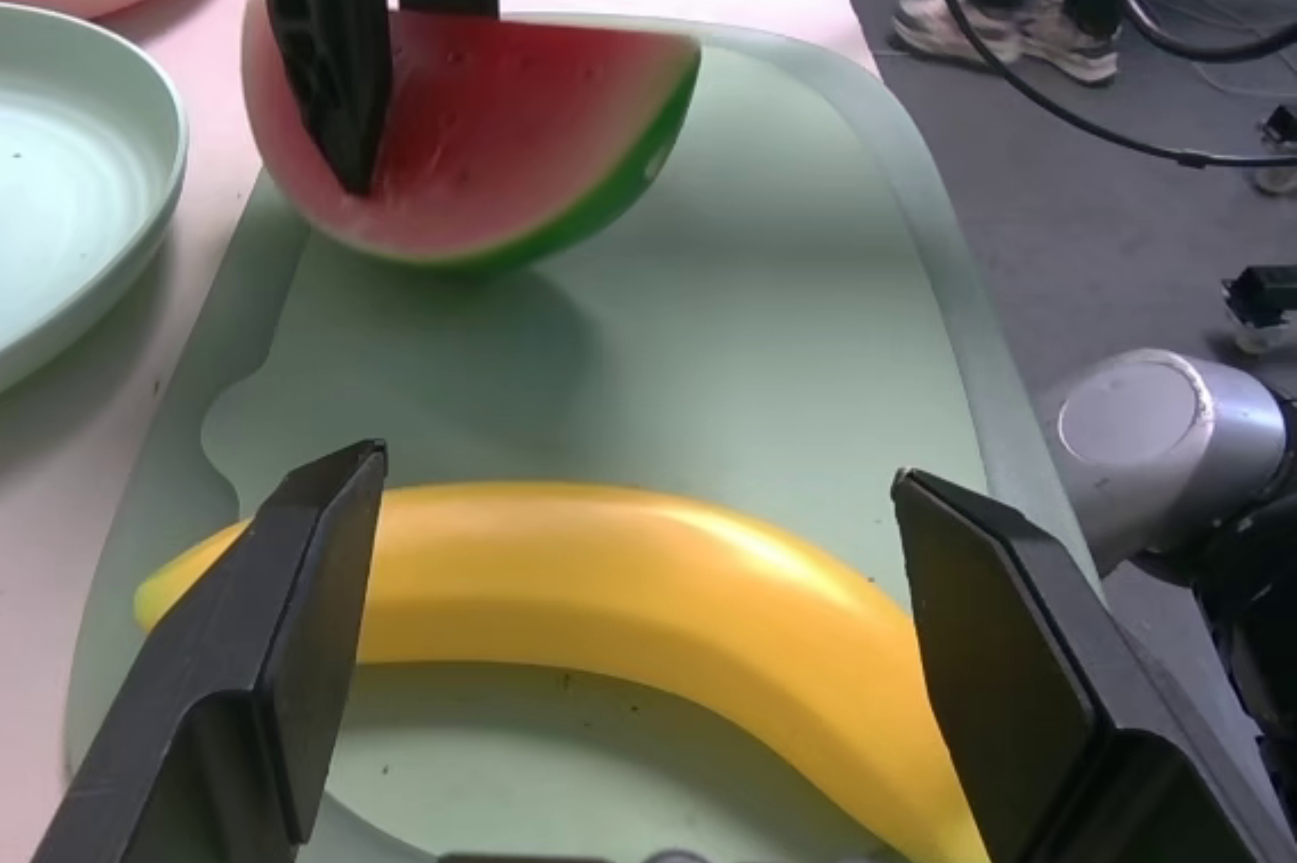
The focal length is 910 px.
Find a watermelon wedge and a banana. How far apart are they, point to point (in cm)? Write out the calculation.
Watermelon wedge: at (528, 133), depth ≈ 20.8 cm
Banana: at (695, 601), depth ≈ 14.9 cm
Gap across the image ≈ 10.2 cm
Depth gap = 20.8 − 14.9 = 5.9 cm
Distance = √(gap across the image² + depth gap²) = √(10.2² + 5.9²) = 11.8 cm
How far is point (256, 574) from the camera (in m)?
0.090
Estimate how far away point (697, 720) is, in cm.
17.3
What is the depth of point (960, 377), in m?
0.239
